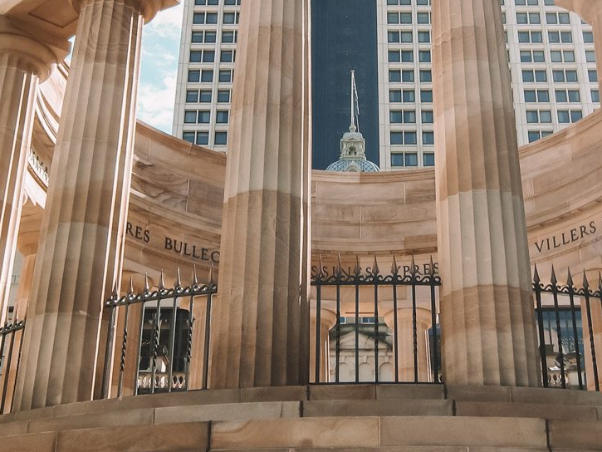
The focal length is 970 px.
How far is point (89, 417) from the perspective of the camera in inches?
695

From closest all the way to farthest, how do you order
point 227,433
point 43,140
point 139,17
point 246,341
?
point 227,433 < point 246,341 < point 139,17 < point 43,140

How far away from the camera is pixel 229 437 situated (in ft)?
49.7

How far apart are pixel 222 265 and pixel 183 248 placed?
56.1 ft

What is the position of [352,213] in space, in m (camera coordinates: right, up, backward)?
(2.06, 0.49, -38.48)

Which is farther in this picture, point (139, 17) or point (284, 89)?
point (139, 17)

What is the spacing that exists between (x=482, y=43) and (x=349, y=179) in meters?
18.0

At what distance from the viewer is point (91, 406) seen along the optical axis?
18.2m

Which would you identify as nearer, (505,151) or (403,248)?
(505,151)

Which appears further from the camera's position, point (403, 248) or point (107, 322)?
point (403, 248)

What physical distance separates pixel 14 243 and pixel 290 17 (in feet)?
34.2

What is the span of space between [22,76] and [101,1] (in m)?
4.35

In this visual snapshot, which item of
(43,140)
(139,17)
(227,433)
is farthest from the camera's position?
(43,140)

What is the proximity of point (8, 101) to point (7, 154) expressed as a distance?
1.62 metres

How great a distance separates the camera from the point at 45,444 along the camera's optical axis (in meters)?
15.7

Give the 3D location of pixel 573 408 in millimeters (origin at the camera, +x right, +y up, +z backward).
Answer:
(4644, -3097, -16499)

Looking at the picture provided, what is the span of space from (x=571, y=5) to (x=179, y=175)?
17469 millimetres

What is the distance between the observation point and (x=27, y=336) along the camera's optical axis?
67.2ft

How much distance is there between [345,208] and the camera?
38643mm

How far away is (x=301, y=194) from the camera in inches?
795

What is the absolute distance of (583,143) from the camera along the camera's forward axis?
35.0 m

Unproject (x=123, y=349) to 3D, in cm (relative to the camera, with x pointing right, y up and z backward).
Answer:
(-330, -228, -1857)

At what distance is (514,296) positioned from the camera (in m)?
18.6
